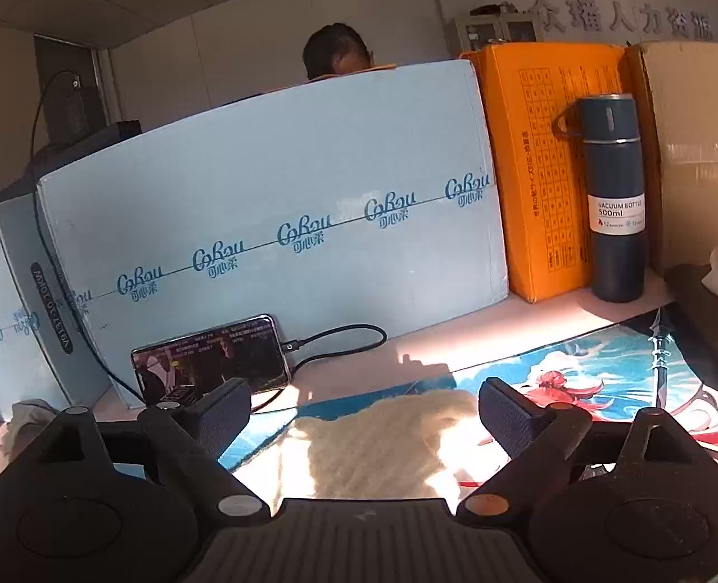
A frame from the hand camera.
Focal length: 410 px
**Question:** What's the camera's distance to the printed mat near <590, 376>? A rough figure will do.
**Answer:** 30 centimeters

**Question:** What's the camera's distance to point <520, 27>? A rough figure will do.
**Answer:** 309 centimeters

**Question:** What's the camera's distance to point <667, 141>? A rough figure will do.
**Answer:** 34 centimeters

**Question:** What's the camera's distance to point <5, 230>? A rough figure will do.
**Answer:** 33 centimeters

